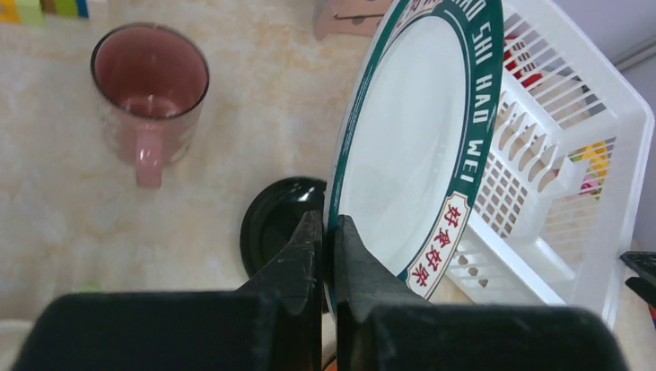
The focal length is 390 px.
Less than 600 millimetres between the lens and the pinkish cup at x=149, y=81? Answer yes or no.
Yes.
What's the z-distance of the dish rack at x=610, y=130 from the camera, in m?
~0.600 metres.
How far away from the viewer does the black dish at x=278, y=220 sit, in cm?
~42.2 centimetres.
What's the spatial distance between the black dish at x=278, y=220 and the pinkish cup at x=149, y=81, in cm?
~19.0 centimetres.
